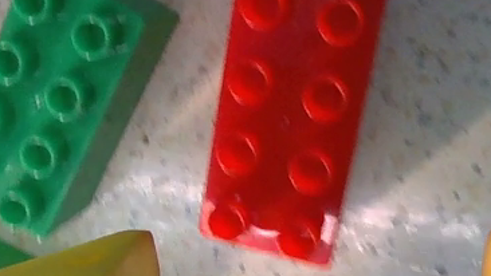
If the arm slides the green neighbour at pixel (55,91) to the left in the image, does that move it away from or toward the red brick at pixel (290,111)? away from
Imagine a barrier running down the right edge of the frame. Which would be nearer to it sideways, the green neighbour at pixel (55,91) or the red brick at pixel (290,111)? the red brick
